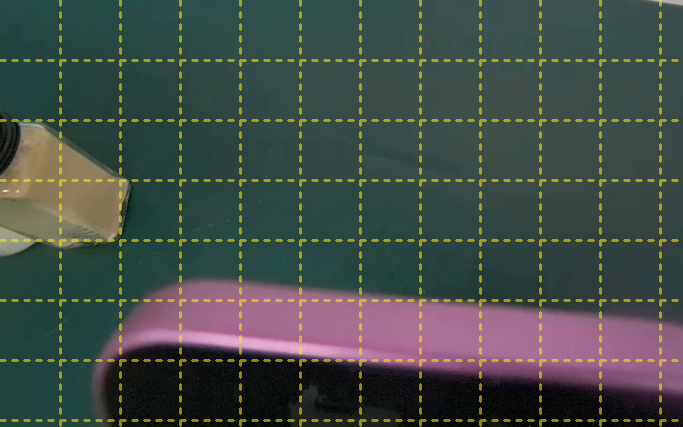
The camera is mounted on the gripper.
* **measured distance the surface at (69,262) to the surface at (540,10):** 37.2 cm
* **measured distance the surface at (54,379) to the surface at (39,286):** 5.7 cm
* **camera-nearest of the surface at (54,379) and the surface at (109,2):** The surface at (54,379)
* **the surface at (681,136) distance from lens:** 27.9 cm
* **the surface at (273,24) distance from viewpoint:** 38.2 cm
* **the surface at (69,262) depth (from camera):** 35.0 cm
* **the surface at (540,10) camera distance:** 33.2 cm
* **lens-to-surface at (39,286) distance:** 34.9 cm
